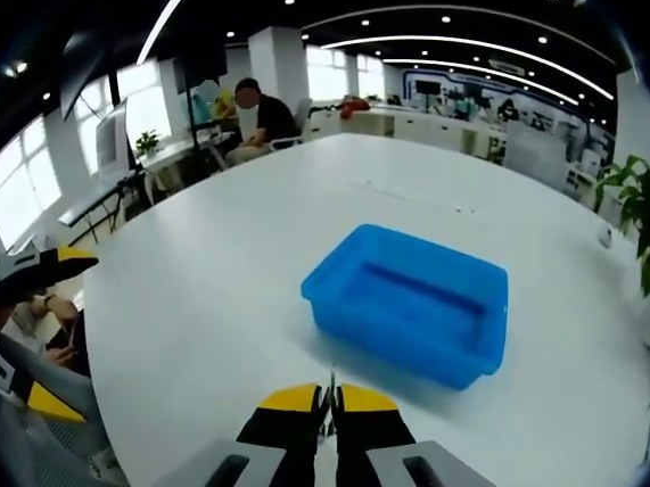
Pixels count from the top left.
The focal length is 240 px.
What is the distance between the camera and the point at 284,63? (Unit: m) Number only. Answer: 3.162
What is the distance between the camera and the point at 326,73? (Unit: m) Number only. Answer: 4.693
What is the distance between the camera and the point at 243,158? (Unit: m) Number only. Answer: 1.799
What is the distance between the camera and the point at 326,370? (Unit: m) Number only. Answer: 0.181
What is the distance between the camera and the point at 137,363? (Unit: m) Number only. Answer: 0.179
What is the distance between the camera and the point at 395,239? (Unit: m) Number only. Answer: 0.248
